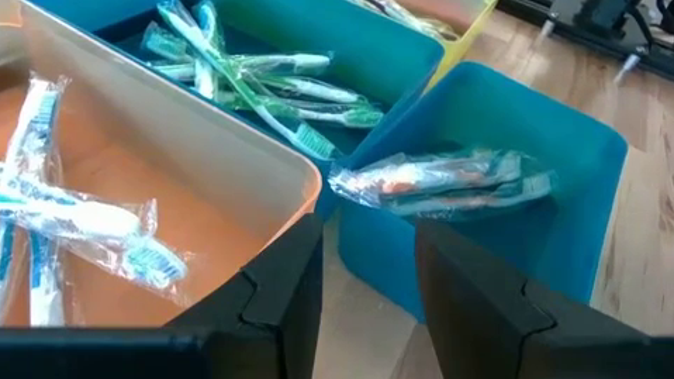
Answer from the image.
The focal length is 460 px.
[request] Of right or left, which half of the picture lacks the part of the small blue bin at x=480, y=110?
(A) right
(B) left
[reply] (B) left
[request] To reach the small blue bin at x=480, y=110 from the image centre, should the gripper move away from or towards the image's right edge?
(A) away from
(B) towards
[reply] (B) towards
